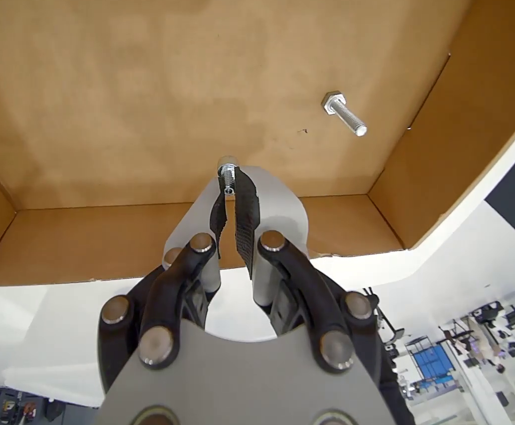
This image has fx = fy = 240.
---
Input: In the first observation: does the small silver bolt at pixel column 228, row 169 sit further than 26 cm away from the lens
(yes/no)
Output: no
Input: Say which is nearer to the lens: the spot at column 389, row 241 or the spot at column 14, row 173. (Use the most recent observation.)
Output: the spot at column 14, row 173
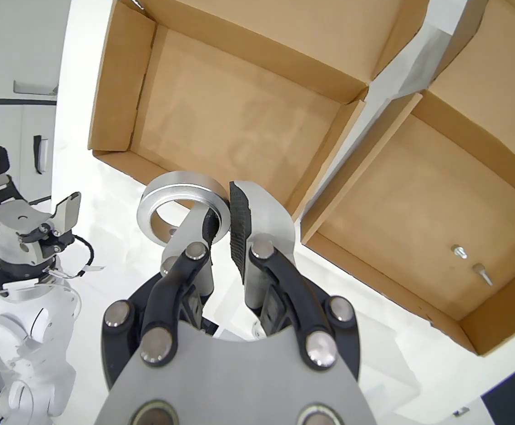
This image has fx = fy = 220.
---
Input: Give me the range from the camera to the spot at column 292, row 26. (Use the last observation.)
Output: 21.3 cm
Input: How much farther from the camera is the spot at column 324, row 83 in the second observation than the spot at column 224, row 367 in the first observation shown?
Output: 19.3 cm
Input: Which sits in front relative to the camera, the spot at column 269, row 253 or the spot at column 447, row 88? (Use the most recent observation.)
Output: the spot at column 269, row 253
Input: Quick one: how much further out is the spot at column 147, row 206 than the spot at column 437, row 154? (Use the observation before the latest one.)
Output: 3.3 cm
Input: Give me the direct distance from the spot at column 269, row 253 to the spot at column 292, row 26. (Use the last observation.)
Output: 24.9 cm
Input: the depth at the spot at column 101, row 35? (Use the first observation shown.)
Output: 10.2 cm
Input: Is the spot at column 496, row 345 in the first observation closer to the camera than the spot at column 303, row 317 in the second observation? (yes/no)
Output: no
